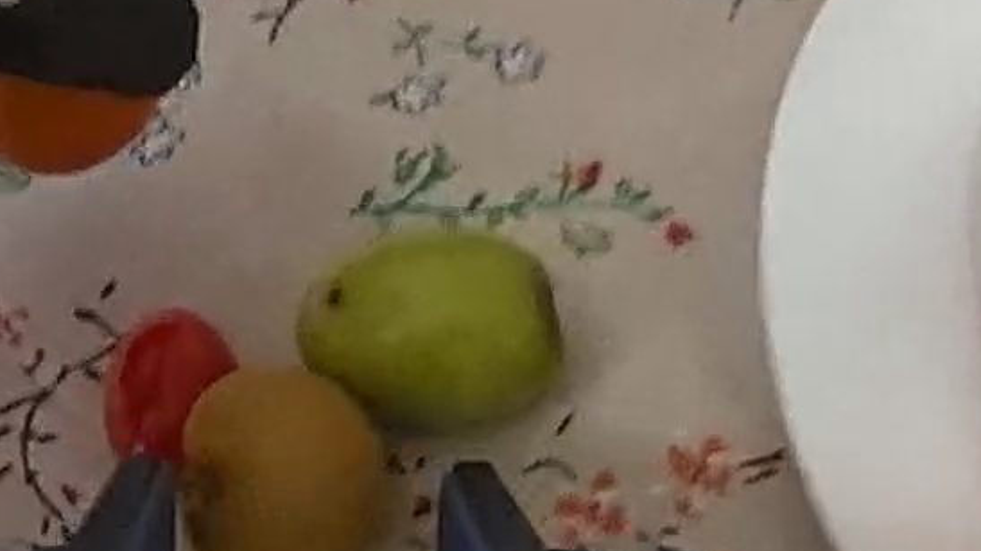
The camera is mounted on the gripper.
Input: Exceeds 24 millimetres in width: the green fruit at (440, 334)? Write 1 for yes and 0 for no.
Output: 1
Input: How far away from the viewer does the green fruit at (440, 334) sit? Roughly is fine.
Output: approximately 17 centimetres
